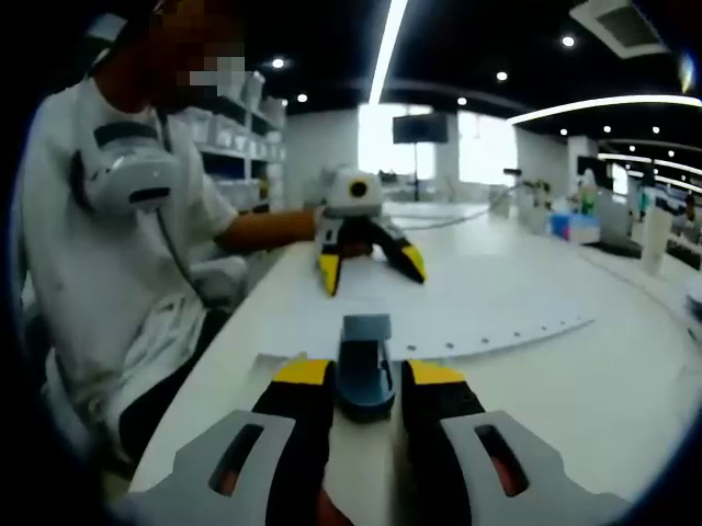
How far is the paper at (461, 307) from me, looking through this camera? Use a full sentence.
The camera sees the paper at (461, 307) at a depth of 19.3 cm.
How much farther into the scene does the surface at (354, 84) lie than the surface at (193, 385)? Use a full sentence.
In this image, the surface at (354, 84) is behind the surface at (193, 385) by roughly 315.2 cm.
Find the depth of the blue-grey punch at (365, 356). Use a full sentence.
The camera sees the blue-grey punch at (365, 356) at a depth of 11.4 cm.
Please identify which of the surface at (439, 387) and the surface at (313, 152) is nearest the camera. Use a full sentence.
Weighing the surface at (439, 387) against the surface at (313, 152) for camera distance, the nearer is the surface at (439, 387).
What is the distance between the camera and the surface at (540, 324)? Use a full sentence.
The surface at (540, 324) lies at roughly 14.9 cm from the camera.
